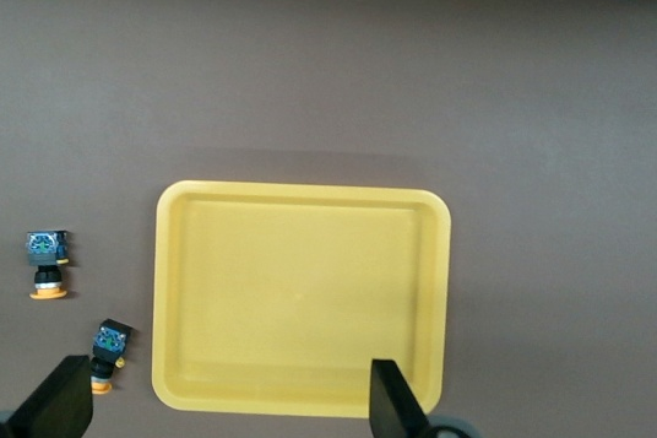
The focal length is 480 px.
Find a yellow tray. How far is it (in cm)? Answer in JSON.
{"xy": [291, 286], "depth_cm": 56.8}
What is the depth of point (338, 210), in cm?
56.6
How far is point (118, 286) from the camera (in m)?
0.57
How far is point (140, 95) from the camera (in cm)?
56.5
